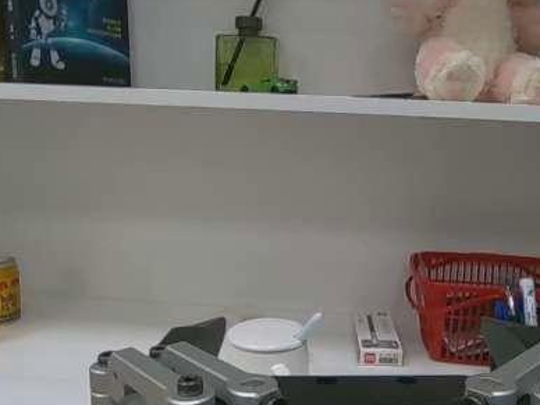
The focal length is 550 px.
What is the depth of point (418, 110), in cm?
47.0
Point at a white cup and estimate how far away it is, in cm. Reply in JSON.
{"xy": [266, 344], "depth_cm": 54.4}
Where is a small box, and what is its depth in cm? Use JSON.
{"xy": [376, 338], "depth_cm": 75.1}
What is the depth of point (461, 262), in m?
0.87
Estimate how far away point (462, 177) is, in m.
0.86
